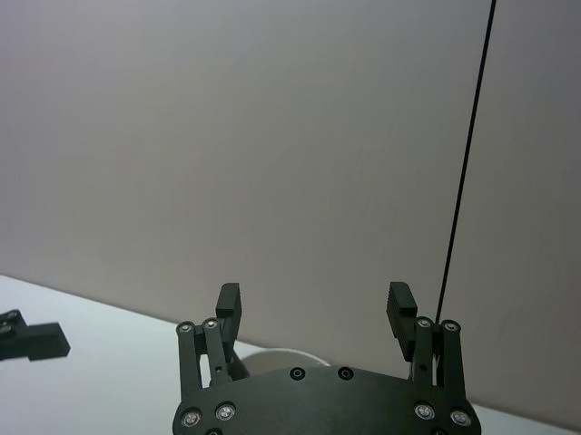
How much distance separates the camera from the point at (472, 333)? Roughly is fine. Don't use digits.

forty-two centimetres

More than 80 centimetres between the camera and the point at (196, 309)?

no

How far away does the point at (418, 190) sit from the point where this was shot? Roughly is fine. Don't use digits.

forty-one centimetres

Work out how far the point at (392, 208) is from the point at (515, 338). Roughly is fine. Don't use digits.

twenty centimetres

